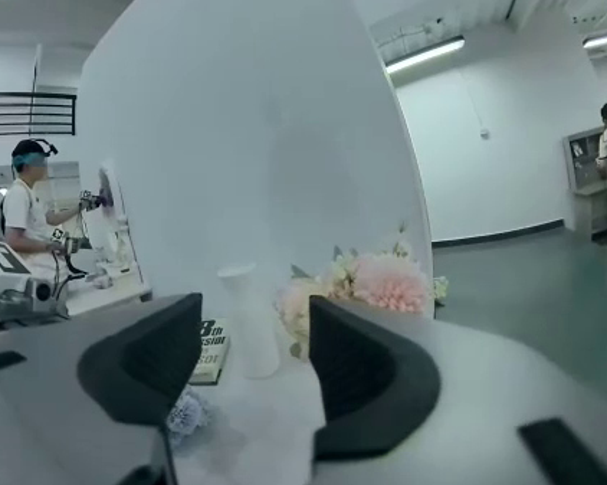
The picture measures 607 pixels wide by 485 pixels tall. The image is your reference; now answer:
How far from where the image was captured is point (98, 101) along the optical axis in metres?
1.111

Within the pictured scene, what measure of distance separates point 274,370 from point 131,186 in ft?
3.722

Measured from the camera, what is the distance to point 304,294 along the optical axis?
19.2 cm

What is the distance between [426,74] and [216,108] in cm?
315.5

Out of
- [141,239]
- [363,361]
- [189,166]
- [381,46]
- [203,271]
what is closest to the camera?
[363,361]

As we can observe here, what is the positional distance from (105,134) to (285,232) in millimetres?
1740

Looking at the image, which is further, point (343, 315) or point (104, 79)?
point (104, 79)

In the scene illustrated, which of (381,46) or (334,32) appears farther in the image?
(381,46)

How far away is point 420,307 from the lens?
17.0 cm

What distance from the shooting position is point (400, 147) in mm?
341

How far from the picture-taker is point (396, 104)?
0.319m

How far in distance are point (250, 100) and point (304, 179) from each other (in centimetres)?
24.7

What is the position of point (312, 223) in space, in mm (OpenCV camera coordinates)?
(20, -39, 465)

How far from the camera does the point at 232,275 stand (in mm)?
401

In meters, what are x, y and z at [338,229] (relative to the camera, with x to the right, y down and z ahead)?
(0.070, -0.025, 0.441)

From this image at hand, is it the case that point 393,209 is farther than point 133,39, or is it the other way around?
point 133,39

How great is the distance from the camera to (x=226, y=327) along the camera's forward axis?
59.4 centimetres

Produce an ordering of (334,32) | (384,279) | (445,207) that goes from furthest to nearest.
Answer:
(445,207)
(334,32)
(384,279)

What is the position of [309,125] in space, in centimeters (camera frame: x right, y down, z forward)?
(2.1, -23.3, 39.9)

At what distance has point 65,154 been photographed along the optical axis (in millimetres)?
2024

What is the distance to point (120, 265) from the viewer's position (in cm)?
111.6

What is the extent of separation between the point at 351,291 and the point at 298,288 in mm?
47

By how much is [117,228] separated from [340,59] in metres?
1.508
